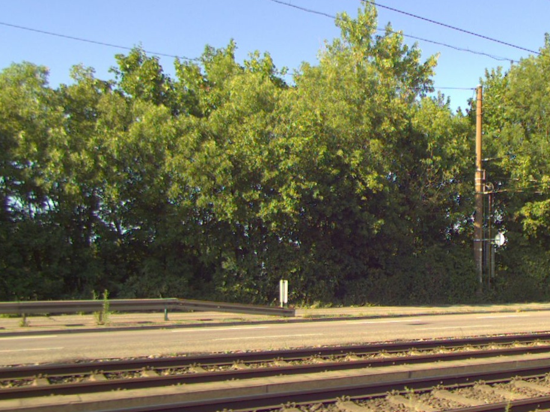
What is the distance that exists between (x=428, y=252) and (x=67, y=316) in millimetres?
18142

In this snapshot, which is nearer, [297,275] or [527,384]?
[527,384]

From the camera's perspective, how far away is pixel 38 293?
21.0m

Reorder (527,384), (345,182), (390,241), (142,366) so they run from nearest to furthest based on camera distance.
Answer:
1. (527,384)
2. (142,366)
3. (345,182)
4. (390,241)

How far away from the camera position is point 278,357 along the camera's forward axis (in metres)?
9.21

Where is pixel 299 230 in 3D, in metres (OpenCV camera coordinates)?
(1.12, 1.03, 26.18)

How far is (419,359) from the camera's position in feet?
28.6

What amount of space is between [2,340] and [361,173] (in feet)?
54.9

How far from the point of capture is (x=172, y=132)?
24288 mm

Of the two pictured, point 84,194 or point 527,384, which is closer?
point 527,384

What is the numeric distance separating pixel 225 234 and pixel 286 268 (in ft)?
9.72

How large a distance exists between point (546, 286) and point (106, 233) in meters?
24.9

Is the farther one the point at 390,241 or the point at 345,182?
the point at 390,241

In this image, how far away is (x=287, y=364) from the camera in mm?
7700

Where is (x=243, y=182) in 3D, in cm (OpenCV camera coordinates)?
(-126, -91, 2552)

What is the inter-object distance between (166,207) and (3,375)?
16.6 m

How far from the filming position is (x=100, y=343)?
40.4 ft

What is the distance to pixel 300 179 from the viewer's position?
24.5 meters

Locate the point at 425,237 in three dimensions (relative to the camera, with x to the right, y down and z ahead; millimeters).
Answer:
(8565, 1685, 32843)

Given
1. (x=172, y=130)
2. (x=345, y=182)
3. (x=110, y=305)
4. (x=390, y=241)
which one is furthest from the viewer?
(x=390, y=241)

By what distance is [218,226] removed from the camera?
25122 mm

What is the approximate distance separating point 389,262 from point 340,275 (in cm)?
260

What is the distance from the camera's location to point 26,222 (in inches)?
844
